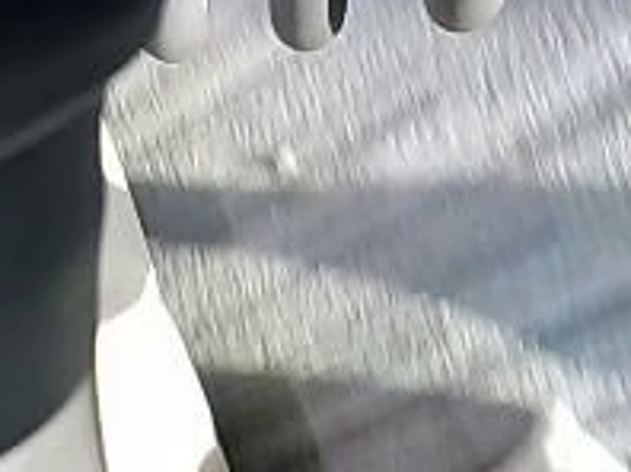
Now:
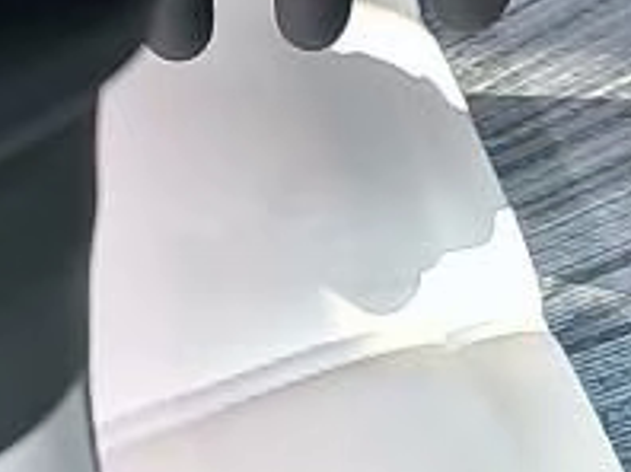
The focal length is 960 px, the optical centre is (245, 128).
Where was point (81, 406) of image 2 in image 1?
on the gripper
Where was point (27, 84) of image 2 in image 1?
on the gripper
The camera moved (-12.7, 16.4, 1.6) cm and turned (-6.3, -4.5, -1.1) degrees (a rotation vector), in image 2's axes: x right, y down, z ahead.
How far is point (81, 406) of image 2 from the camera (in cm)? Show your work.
Match in image 1: it moves with the camera, so can't triangulate
Estimated depth ≈ 7.9 cm
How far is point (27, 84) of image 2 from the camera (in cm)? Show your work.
Match in image 1: it moves with the camera, so can't triangulate
Estimated depth ≈ 6.3 cm
